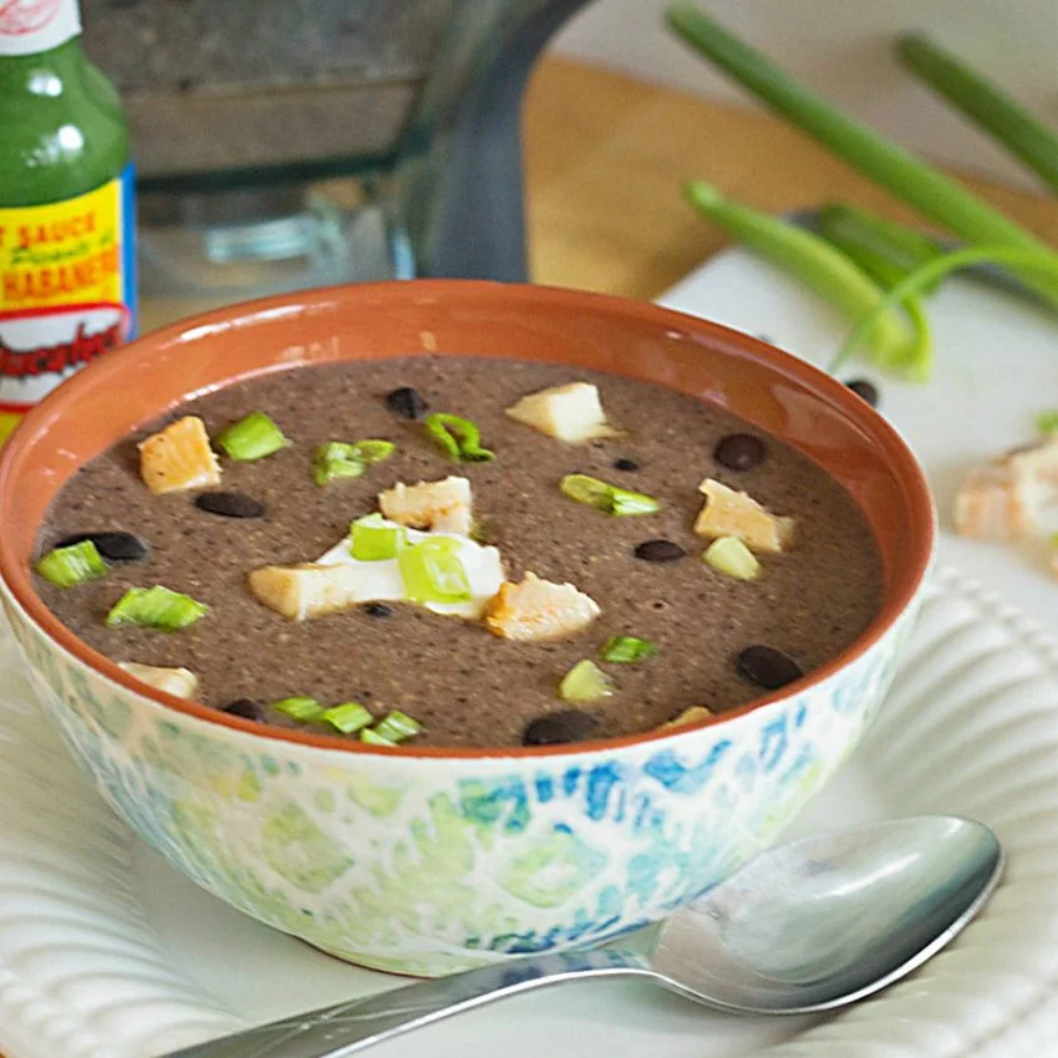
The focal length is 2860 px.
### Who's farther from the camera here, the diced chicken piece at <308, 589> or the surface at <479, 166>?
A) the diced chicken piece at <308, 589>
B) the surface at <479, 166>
B

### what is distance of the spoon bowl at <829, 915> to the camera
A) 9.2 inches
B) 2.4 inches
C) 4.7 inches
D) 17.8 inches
D

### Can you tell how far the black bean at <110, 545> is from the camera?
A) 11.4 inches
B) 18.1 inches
B

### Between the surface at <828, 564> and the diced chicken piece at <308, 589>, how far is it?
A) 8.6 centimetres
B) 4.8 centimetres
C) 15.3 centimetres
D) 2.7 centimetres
A

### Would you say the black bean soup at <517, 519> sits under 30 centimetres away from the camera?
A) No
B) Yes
A

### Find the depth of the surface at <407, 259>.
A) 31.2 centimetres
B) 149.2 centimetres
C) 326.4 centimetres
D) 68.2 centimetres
D

